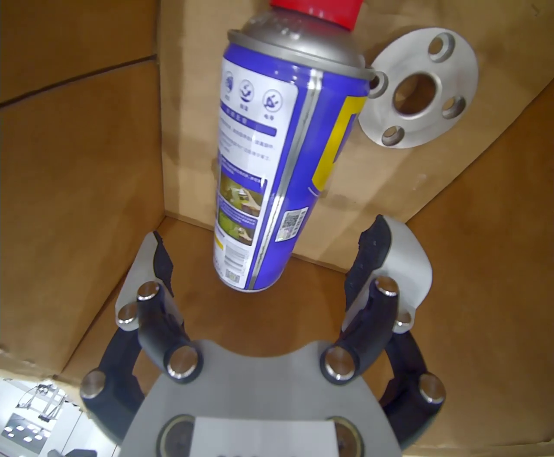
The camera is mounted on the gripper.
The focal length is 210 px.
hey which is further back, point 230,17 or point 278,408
point 230,17
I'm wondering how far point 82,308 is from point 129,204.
roughly 72 millimetres
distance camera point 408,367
roughly 69 millimetres
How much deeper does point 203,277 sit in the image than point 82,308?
roughly 66 millimetres
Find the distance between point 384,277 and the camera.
roughly 76 millimetres
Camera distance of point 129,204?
roughly 143 millimetres
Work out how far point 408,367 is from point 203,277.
roughly 164 millimetres
